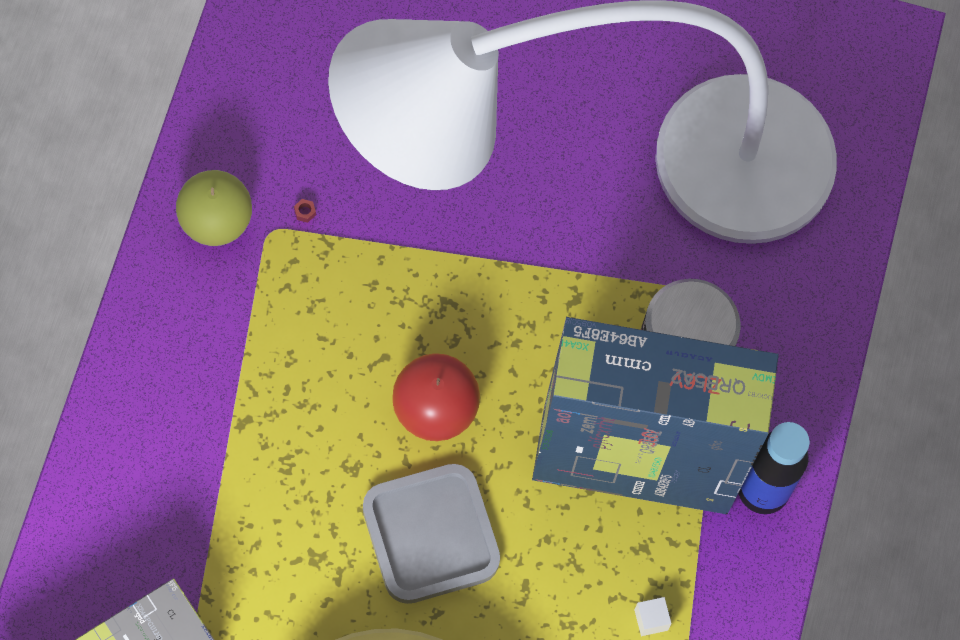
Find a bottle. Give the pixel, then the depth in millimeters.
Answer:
(776, 469), 2002 millimeters

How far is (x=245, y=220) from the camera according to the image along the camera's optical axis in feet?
6.951

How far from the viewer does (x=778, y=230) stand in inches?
85.19

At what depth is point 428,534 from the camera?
81.36 inches

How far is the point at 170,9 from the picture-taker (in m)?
3.087

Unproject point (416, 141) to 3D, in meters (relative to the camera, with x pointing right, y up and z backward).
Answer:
(-0.046, 0.129, -1.901)

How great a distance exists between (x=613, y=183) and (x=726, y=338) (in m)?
0.222

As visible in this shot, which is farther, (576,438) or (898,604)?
(898,604)

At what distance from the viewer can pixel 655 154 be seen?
7.218ft

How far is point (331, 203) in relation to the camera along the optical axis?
7.111ft

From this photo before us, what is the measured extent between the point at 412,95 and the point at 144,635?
446 mm

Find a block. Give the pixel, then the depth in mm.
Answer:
(652,616), 2034 mm

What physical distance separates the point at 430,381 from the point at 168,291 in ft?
0.791

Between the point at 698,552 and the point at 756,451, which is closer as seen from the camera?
the point at 756,451

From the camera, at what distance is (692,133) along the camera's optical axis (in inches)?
86.19

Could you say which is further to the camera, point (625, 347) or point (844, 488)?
point (844, 488)

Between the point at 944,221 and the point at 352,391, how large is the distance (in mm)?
1150

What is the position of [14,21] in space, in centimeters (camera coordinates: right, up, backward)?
(-54.5, 34.9, -307.0)

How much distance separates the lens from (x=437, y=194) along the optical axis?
2176mm
